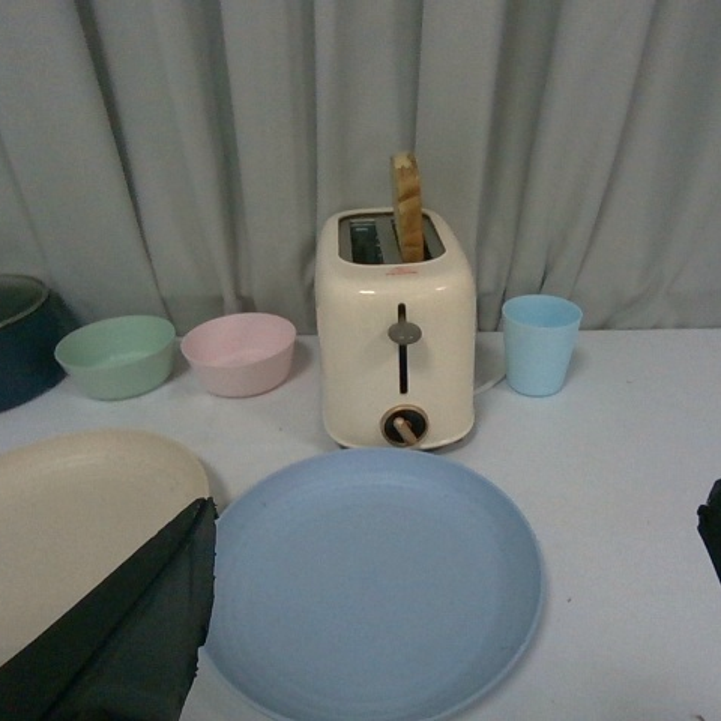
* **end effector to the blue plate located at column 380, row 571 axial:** 21.0 cm
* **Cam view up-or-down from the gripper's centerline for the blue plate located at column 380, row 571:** Down
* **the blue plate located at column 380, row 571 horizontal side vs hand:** Left
